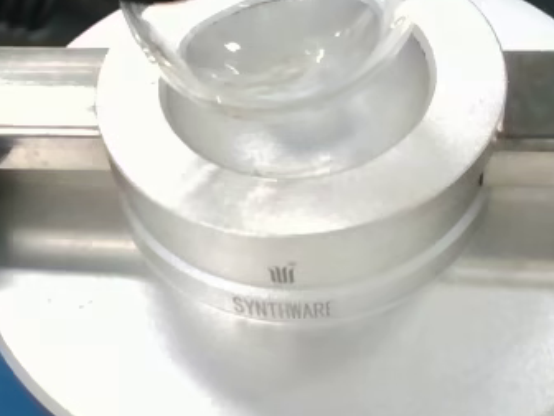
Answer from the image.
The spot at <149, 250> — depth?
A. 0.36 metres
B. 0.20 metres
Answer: B
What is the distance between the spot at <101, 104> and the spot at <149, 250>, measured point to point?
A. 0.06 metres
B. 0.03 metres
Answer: B
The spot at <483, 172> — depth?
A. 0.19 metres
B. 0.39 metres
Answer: A
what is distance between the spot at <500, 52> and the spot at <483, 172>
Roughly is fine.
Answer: 0.02 metres.
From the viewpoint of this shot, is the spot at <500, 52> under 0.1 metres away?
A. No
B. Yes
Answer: A
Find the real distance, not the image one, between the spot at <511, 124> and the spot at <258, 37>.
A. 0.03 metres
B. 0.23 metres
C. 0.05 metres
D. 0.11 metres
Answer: C
